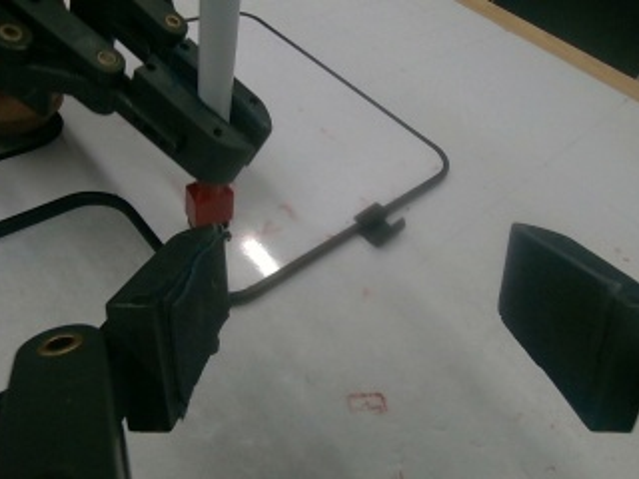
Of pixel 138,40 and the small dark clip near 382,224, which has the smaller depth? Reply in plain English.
Pixel 138,40 is closer to the camera.

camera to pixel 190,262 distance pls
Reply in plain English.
Maybe 8.0 cm.

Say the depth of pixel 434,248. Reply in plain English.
Maybe 20.4 cm.

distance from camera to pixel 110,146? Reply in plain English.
Maybe 20.8 cm.

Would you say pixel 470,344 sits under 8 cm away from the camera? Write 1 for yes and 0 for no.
0

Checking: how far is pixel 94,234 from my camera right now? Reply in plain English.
Pixel 94,234 sits about 17.9 cm away.

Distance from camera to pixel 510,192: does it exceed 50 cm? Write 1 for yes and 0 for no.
0

